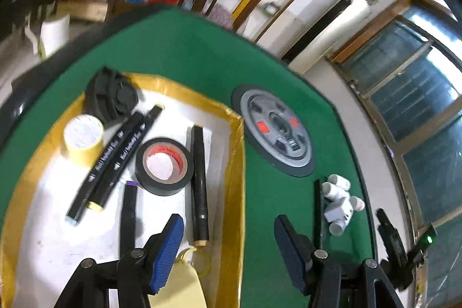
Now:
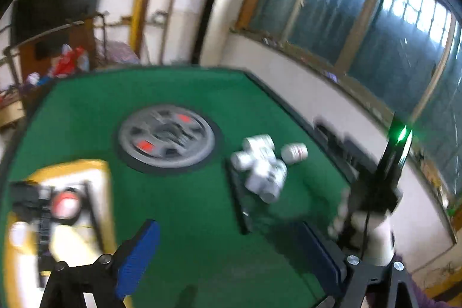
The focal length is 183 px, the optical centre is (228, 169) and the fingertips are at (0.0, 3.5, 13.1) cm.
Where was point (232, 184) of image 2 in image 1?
[317, 204]
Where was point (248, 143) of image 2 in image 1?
[336, 179]
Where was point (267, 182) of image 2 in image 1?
[342, 218]
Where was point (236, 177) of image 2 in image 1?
[322, 201]
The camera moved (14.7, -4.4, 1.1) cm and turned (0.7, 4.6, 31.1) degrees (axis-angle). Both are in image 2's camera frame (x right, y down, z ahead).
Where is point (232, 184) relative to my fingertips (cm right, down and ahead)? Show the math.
Same point in image 1: (317, 204)
Lens distortion: too large to triangulate
Depth by eye: about 31.5 cm
Right of the camera = (x - centre x) * depth / focal length = (232 - 228) * 31.5 / 183 = 0.7 cm
Down from the camera = (y - centre y) * depth / focal length = (184 - 169) * 31.5 / 183 = 2.6 cm
Offset = (right, down, depth) - fingertips = (0.7, 2.6, 31.5) - (0.0, 3.5, 13.1) = (0.7, -0.9, 18.4) cm
Would the fingertips close on that exact spot? no
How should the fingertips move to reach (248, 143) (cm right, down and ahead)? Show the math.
Same point in image 1: (336, 179)
Lens distortion: too large to triangulate
Depth by eye: about 35.9 cm
Right of the camera = (x - centre x) * depth / focal length = (248 - 228) * 35.9 / 183 = 3.9 cm
Down from the camera = (y - centre y) * depth / focal length = (143 - 169) * 35.9 / 183 = -5.1 cm
Offset = (right, down, depth) - fingertips = (3.9, -5.1, 35.9) - (0.0, 3.5, 13.1) = (3.9, -8.6, 22.8) cm
Would the fingertips close on that exact spot? no
